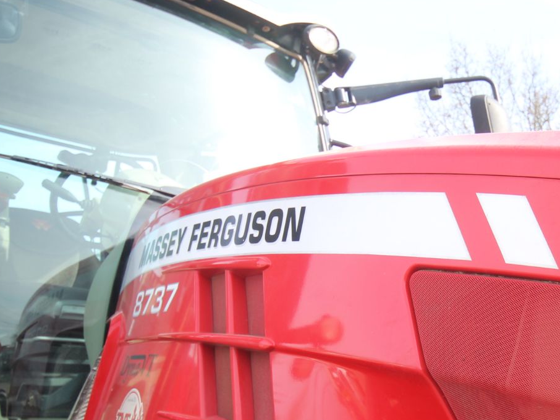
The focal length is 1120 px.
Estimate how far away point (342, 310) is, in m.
1.74
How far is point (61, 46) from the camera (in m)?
2.67
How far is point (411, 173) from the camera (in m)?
1.69
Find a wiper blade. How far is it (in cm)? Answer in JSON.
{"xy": [84, 173], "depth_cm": 264.9}
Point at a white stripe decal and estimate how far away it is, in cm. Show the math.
Pixel: (307, 230)
Endpoints: (136, 242), (457, 220)
Size in the image = √((457 − 136)² + (242 − 220)²) = 322 px
Physical size ≈ 51.9 cm
Distance = focal length × physical size / size in the image = 1120 × 51.9 / 322 = 180.5 cm
